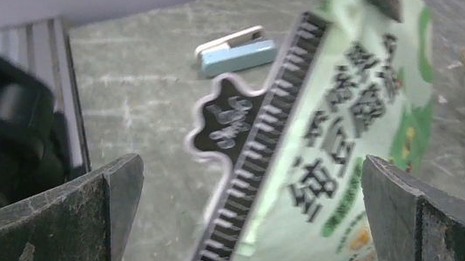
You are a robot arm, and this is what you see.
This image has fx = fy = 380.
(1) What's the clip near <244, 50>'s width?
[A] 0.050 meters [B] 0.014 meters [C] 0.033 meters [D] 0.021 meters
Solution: [A] 0.050 meters
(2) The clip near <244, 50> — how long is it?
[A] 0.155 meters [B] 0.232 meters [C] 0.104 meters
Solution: [C] 0.104 meters
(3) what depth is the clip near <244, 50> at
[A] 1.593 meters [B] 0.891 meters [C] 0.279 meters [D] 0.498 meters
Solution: [D] 0.498 meters
